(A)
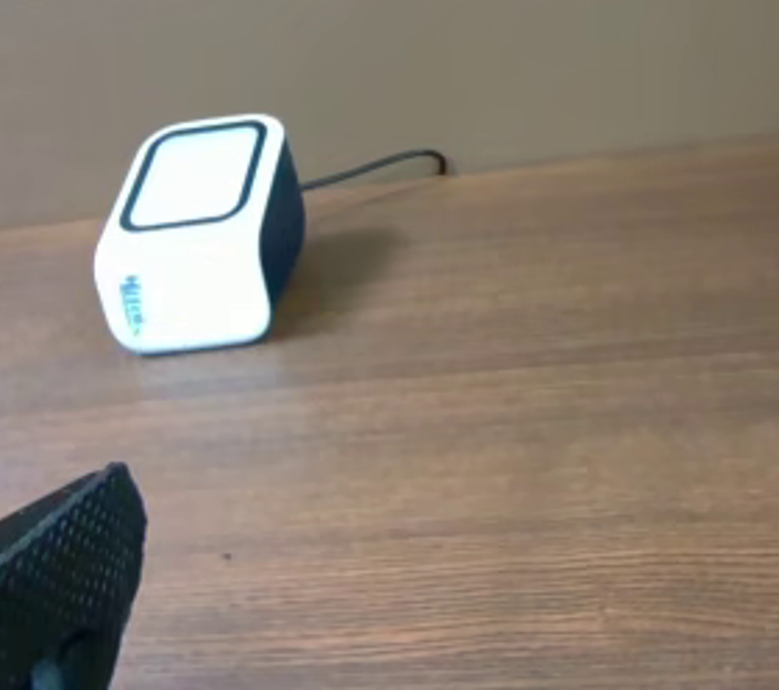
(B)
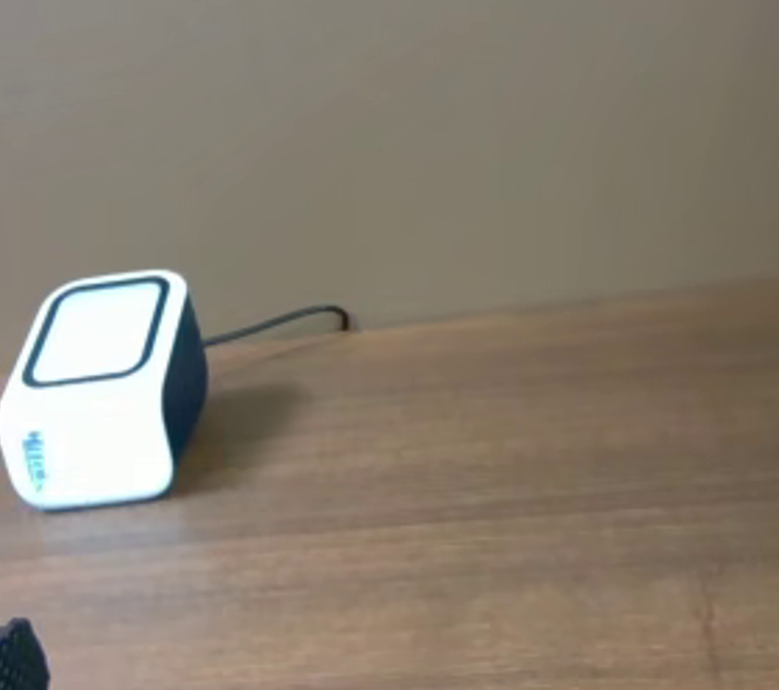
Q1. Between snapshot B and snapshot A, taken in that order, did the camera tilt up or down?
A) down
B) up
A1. A

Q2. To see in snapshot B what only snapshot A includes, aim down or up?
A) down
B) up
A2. A

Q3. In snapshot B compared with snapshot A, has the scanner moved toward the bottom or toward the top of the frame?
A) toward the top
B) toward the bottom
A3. B

